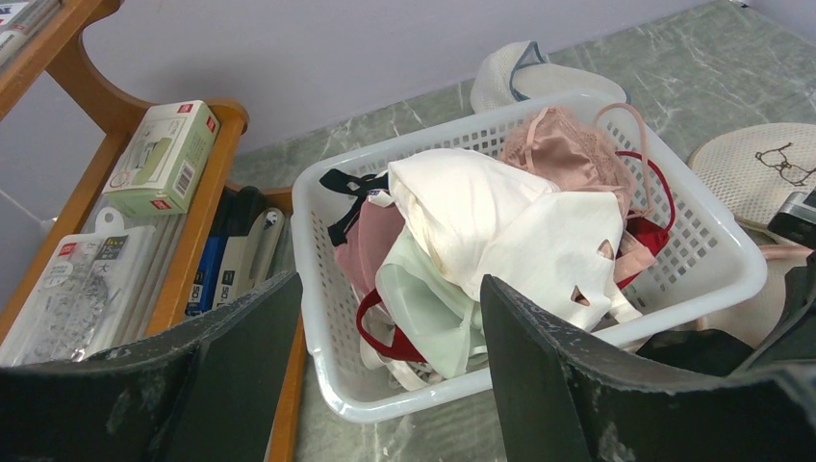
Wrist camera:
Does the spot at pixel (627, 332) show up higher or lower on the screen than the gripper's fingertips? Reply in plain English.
The spot at pixel (627, 332) is lower in the picture.
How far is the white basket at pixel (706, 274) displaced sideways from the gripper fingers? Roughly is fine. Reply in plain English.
The lateral offset of the white basket at pixel (706, 274) from the gripper fingertips is 253 mm right.
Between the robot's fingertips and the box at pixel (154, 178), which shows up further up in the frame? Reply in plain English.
The box at pixel (154, 178) is further up in the frame.
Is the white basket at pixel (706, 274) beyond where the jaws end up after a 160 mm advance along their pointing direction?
no
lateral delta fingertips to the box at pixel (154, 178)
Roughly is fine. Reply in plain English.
Measured sideways from the fingers, the position of the box at pixel (154, 178) is 199 mm left.
